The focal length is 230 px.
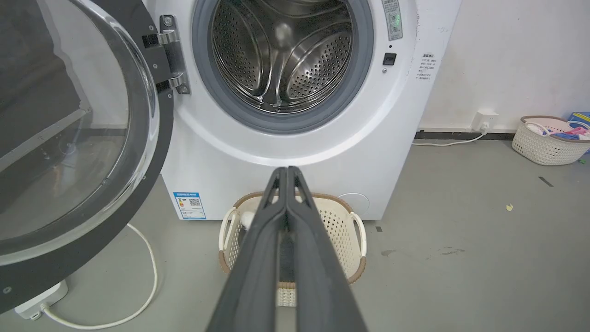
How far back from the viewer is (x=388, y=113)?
472 mm

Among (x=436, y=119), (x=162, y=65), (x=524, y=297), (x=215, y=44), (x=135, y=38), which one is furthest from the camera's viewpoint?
(x=436, y=119)

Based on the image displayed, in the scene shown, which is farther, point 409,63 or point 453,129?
point 453,129

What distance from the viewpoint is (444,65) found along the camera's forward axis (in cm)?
92.4

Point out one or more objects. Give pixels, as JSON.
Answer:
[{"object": "white cable", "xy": [155, 281]}]

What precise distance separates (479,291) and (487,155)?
0.76 meters

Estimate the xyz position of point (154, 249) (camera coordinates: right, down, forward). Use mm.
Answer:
(-384, 245, 614)

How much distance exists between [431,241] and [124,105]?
2.648ft

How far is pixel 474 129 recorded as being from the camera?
3.571ft

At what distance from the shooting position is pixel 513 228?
691 millimetres

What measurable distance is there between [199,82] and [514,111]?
1419 millimetres

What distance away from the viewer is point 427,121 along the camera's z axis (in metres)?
1.07

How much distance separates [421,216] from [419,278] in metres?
0.23

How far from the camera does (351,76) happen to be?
17.67 inches

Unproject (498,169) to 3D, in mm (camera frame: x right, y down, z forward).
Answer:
(896, 36, 945)

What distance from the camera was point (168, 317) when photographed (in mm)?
479

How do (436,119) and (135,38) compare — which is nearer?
(135,38)

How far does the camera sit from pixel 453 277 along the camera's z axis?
0.57 metres
